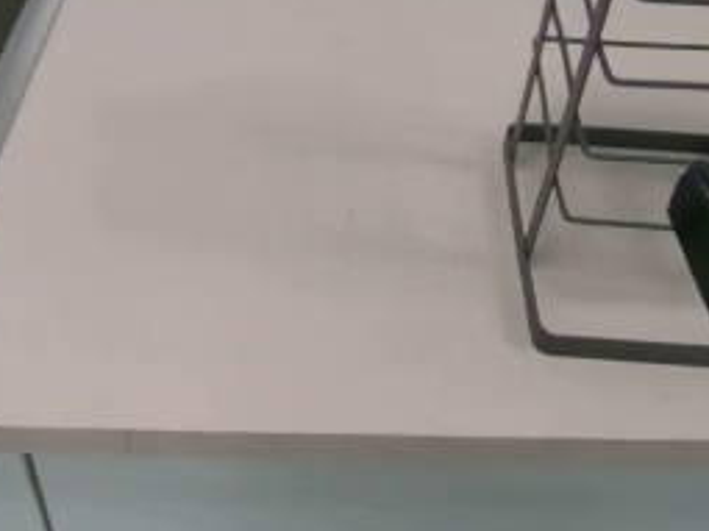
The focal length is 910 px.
Input: Identify whichever of pixel (546, 93) and pixel (173, 232) lies farther from the camera.
Output: pixel (546, 93)
Input: what is distance between pixel (443, 226) and pixel (546, 93)
Output: 13.5 centimeters
Input: What's the distance from my viewpoint to pixel (443, 226)?
Output: 44.2 centimeters
Input: Pixel (12, 82) farther than pixel (688, 418) by?
Output: 13.8 centimeters
Input: What is the depth value of pixel (449, 284)?
Output: 41.4 centimeters
Input: How far is pixel (657, 443) from me, looking through this camera?
Output: 36.3 centimeters
Input: What's the spatial distance between pixel (657, 443) and pixel (449, 284)?
Output: 10.8 centimeters
Input: Measure how far pixel (12, 82) and pixel (688, 418) are from each other.
Output: 39.1 centimeters
